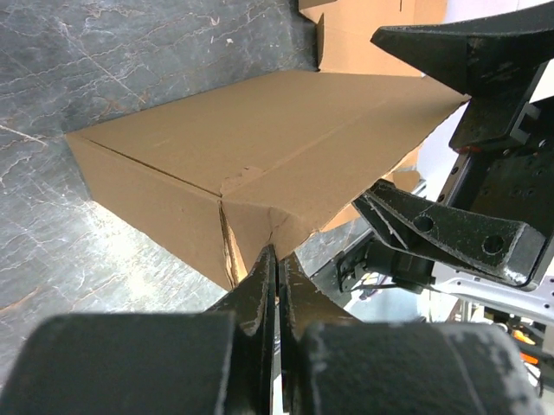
Input: Give the depth of the point at (x=325, y=160) relative to the camera. Measure in cm. Leave out the unit.
Output: 18
Input: For this image, determine the depth of the point at (x=232, y=130). Measure in cm. Leave out the unit.
Output: 24
Input: So which is further, the point at (x=14, y=233) or the point at (x=181, y=172)?
Output: point at (x=14, y=233)
Input: Camera-to-point at (x=386, y=38) range (cm)? Leave out the unit.
Output: 21
Input: How far from the camera would you say the point at (x=401, y=207) is (cm)? Leave out the unit.
Output: 17
Input: Find the real distance, not the image one, between the point at (x=325, y=160) and the point at (x=14, y=233). Measure in cm. Leave out the unit.
Output: 24
Input: Estimate depth: the point at (x=206, y=17). Measure in cm. Leave out the unit.
Output: 34
Input: What is the direct line distance between the point at (x=181, y=172) and the point at (x=401, y=207) (cm)? Leave out the unit.
Output: 12
